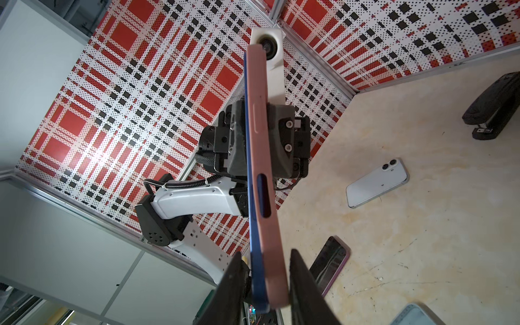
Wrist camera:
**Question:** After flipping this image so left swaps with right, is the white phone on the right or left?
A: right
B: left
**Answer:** B

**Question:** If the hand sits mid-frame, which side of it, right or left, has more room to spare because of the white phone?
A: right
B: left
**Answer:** B

